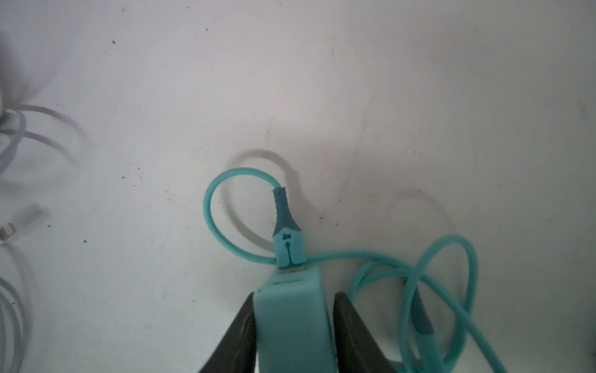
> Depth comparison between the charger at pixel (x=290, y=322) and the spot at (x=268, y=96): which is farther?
the spot at (x=268, y=96)
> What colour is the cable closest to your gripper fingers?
Teal
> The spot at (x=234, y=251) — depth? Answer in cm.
11.6 cm
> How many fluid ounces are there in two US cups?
There are 16 US fluid ounces in two US cups.
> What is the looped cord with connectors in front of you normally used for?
It is normally used to carry power or data between devices.
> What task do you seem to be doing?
Handling a cable's connector
